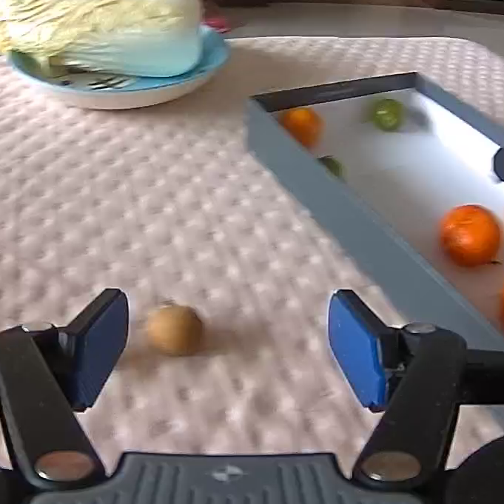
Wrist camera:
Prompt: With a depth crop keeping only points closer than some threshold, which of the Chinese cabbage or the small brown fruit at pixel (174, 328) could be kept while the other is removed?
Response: the small brown fruit

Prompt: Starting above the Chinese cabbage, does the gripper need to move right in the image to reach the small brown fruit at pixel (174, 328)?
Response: yes

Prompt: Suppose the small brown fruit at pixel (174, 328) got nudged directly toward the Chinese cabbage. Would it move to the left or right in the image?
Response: left

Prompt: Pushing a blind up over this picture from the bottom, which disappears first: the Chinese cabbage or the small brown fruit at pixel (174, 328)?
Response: the small brown fruit

